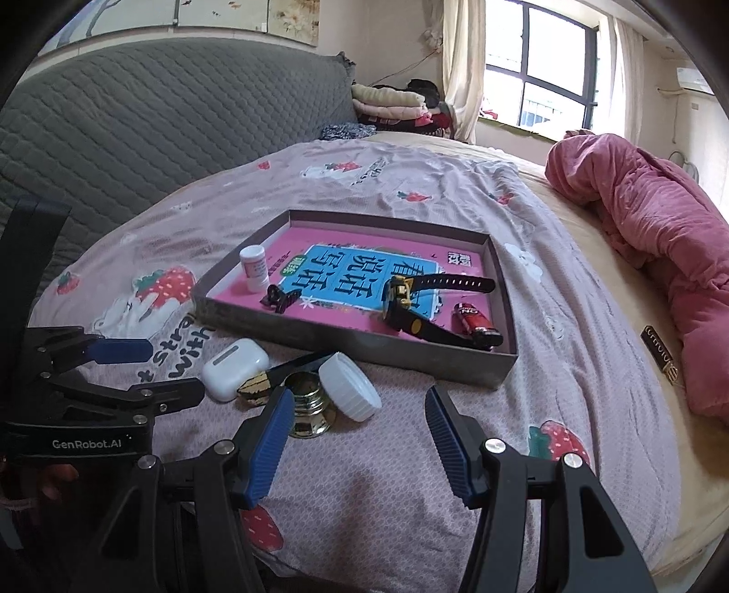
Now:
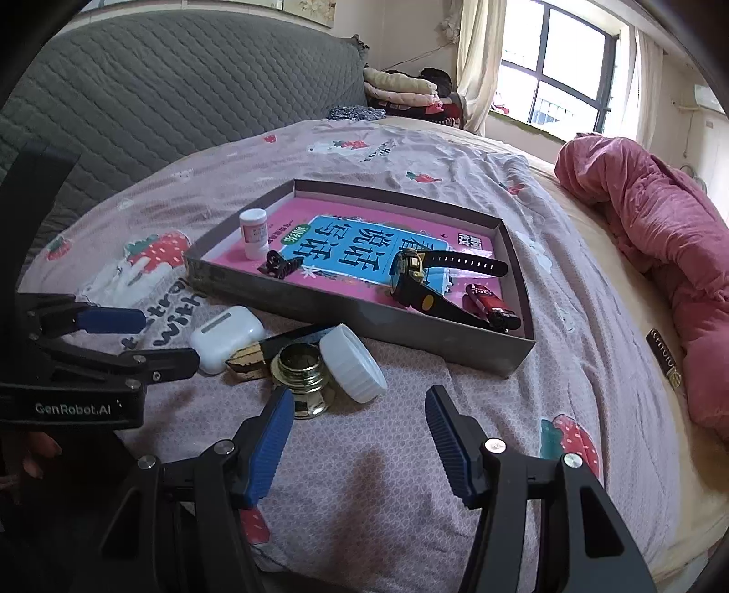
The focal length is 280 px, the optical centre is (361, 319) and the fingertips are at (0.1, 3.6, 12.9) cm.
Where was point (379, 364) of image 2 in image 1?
[375, 385]
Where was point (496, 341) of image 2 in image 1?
[480, 359]
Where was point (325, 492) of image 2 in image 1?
[330, 501]
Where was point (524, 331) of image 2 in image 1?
[509, 346]
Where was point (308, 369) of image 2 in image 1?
[309, 394]
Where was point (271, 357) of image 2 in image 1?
[277, 385]
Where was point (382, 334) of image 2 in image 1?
[376, 358]
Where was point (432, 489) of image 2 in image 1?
[425, 494]
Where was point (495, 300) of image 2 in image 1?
[480, 318]
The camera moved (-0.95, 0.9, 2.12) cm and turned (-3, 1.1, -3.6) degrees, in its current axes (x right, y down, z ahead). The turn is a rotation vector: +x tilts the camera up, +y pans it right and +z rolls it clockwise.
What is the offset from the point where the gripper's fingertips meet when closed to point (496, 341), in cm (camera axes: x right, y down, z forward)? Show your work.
Same point in image 1: (480, 359)
Lens distortion: too large to triangulate
Depth ≈ 17.5 cm
Right of the camera ≈ 9.2 cm
Down from the camera ≈ 1.6 cm
From the fingertips = (right, down, depth) − fingertips = (9.2, 1.6, 17.5) − (0.1, 3.6, 12.9) = (9.1, -2.0, 4.6) cm
If I closed now, would that point be between the fingertips? no
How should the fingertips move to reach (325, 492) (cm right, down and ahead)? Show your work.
Same point in image 1: (330, 501)
Lens distortion: too large to triangulate
Depth ≈ 13.4 cm
Right of the camera ≈ -2.1 cm
Down from the camera ≈ 9.7 cm
From the fingertips = (right, down, depth) − fingertips = (-2.1, 9.7, 13.4) − (0.1, 3.6, 12.9) = (-2.2, 6.1, 0.5) cm
If I closed now, would that point be between the fingertips? no
